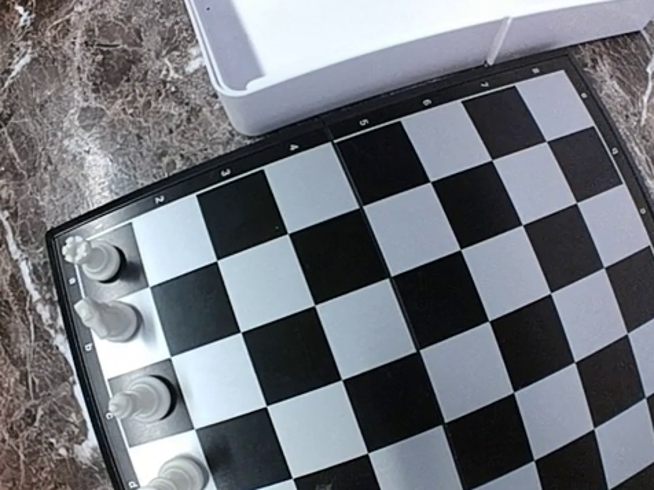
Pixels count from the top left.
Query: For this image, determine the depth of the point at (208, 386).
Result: about 0.179m
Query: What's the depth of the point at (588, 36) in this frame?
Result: about 0.227m
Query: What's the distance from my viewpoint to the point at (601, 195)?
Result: about 0.197m
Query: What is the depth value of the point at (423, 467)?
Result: about 0.171m
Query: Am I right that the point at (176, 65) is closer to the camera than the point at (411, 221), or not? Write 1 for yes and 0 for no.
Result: 0
